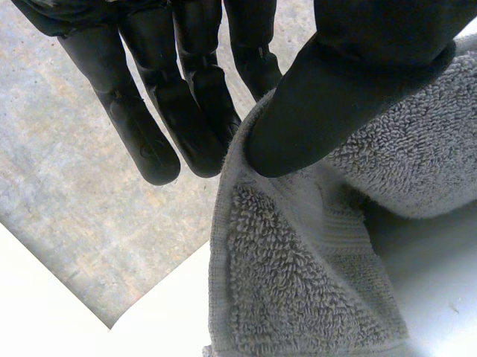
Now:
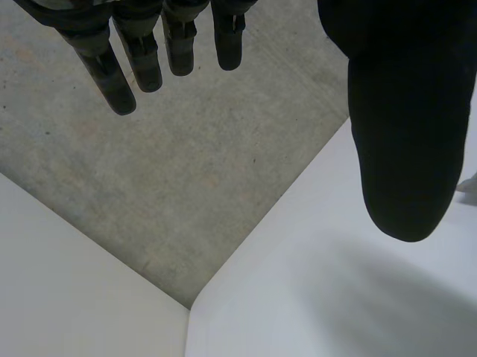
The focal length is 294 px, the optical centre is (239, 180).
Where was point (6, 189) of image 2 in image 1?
out of view
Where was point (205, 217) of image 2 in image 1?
[145, 235]
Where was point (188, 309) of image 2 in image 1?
[108, 328]
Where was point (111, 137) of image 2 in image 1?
[64, 138]
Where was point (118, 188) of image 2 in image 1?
[60, 190]
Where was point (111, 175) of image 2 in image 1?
[55, 176]
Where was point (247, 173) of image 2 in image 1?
[196, 198]
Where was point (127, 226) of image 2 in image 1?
[62, 231]
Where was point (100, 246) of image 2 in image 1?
[27, 248]
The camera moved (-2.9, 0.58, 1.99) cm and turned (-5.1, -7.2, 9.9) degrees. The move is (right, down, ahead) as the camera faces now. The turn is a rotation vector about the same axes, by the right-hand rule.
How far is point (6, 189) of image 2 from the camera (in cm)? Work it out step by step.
In image 1: out of view, so can't triangulate
Depth ~ 55.0 cm
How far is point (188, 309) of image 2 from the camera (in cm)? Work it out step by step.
In image 1: (108, 328)
Lens distortion: small
With the camera's turn undone = (108, 328) rotated by (5.1, 7.2, -9.9) degrees = (177, 307)
Shift in x = 177 - 188 = -11 px
Pixels from centre = 177 - 239 = -62 px
Depth = (focal length * move right - pixels from centre * move ahead) / shift = (294 * (-2.9) - (-62) * 1.99) / (-11) = (-852.6 - (-123.38)) / (-11) = -729.22 / (-11) = 66.3 cm
